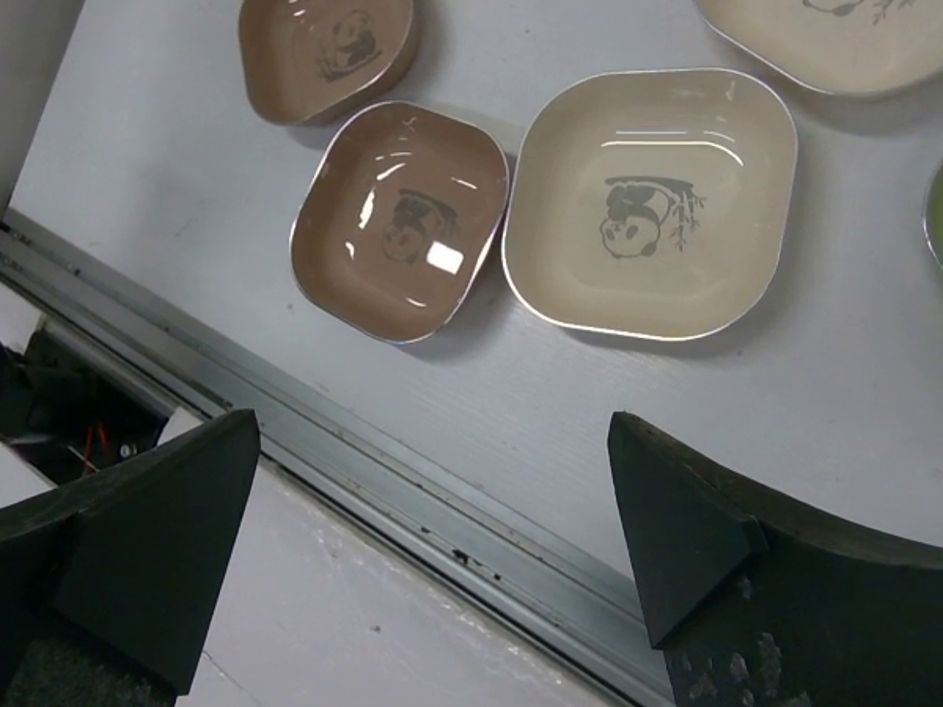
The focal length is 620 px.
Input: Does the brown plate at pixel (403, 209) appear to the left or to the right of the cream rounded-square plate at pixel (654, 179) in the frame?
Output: left
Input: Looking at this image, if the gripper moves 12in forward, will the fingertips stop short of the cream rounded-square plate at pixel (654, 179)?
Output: no
